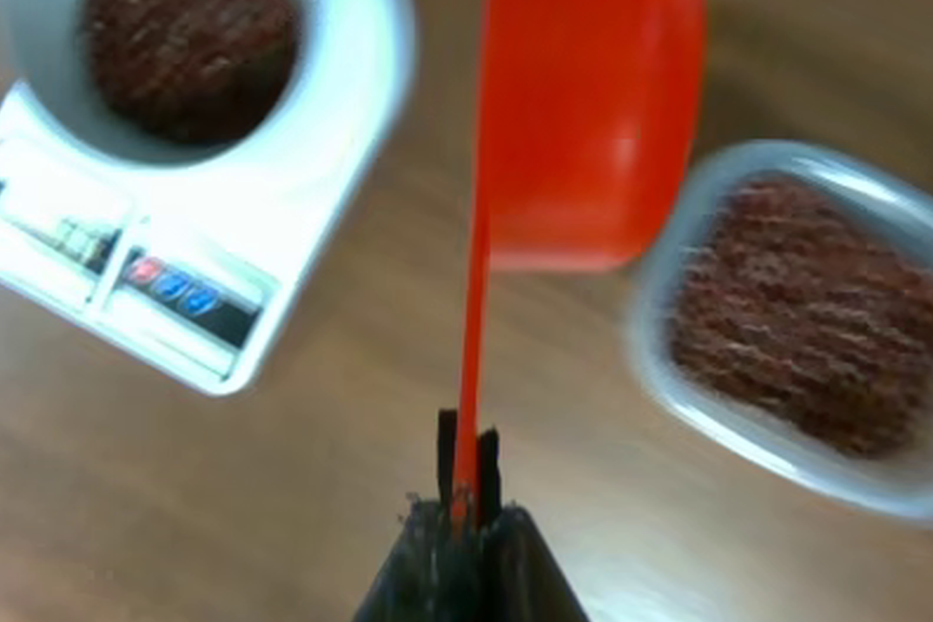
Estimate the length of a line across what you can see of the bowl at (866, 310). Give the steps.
Actual size ≈ 12.2 cm
Edges: (784, 476), (924, 196)
Size in the image = √((924 - 784)² + (476 - 196)²) = 313 px
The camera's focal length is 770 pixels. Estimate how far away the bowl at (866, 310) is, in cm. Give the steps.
Depth = focal length · actual size / size in the image = 770 · 12.2 / 313 = 30.0 cm
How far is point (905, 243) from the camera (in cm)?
31.9
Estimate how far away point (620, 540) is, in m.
0.381
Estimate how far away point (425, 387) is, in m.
0.376
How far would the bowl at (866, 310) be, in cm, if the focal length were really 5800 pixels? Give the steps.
Depth = focal length · actual size / size in the image = 5800 · 12.2 / 313 = 226.1 cm
